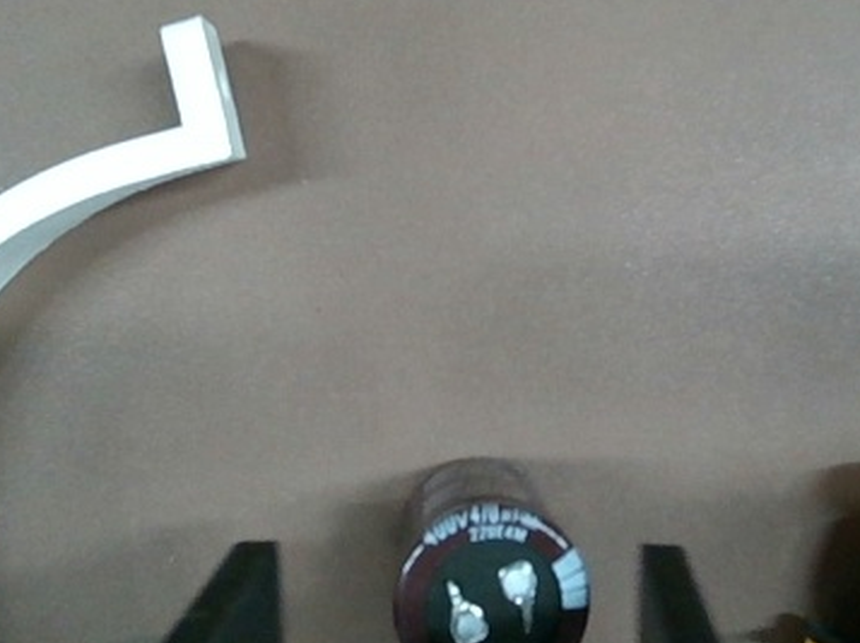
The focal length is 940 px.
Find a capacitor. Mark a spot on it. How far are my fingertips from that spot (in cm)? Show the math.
Where the fingertips would meet: pixel (457, 621), depth ≈ 16.4 cm
Capacitor: pixel (490, 605), depth ≈ 13.7 cm
Ahead = object depth - fingertip depth = 13.7 - 16.4 = -2.7 cm
Right of the fingertips ≈ 0.7 cm
Down from the fingertips ≈ -1.3 cm
Total distance = sqrt(ahead^2 + right^2 + down^2) = sqrt((-2.7)^2 + 0.7^2 + (-1.3)^2) = 3.1 cm
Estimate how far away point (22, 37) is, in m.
0.18
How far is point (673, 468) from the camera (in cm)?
18.6
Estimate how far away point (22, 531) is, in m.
0.17
